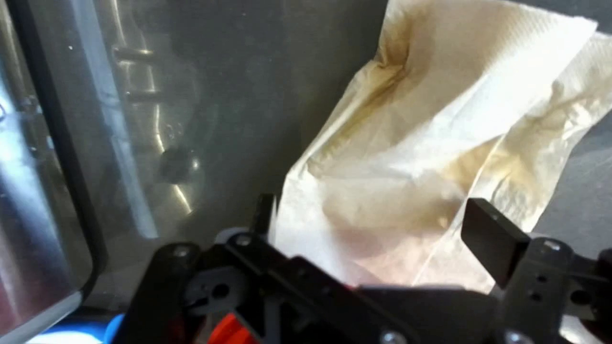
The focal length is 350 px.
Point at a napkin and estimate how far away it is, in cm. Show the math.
Pixel: (406, 157)
Endpoints: (348, 85), (548, 201)
Span in pixels = √((548 − 348)² + (201 − 85)²) = 231 px
Real span ≈ 10.6 cm
Depth = focal length × real span / span in pixels = 350 × 10.6 / 231 = 16.1 cm
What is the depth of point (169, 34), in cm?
20.4
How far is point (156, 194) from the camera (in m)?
0.239
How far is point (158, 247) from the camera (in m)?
0.251
